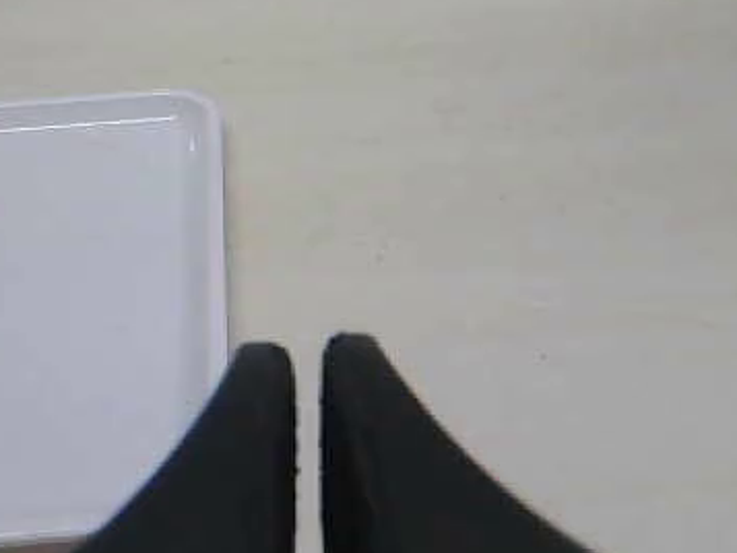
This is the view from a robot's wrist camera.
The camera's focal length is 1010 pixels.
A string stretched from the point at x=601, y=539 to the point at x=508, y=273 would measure 13cm.
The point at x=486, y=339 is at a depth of 40cm.
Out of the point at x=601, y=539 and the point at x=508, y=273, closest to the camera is the point at x=601, y=539.
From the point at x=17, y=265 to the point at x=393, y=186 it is 17cm.
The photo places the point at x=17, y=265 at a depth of 43cm.
